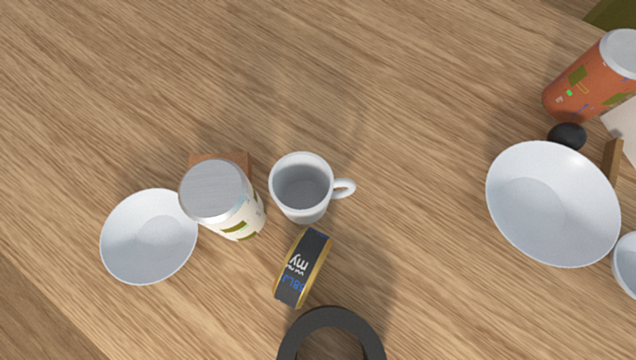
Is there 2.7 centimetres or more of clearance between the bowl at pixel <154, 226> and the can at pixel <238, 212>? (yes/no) no
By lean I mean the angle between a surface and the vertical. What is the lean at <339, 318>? 90 degrees
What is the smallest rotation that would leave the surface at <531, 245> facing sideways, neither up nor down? 47 degrees
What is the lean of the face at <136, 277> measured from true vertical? 40 degrees
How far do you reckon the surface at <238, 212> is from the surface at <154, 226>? 17.2 centimetres
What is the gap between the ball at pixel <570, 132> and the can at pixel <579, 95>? 1.5 centimetres
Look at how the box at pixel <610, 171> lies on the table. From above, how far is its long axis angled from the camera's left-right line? 64 degrees
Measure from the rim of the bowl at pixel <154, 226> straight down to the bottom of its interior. 2.6 centimetres
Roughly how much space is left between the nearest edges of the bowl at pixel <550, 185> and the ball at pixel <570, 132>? 1.4 centimetres
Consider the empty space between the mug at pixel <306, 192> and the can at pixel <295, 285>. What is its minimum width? 1.0 centimetres
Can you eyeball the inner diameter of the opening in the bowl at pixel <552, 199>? 15.5 centimetres
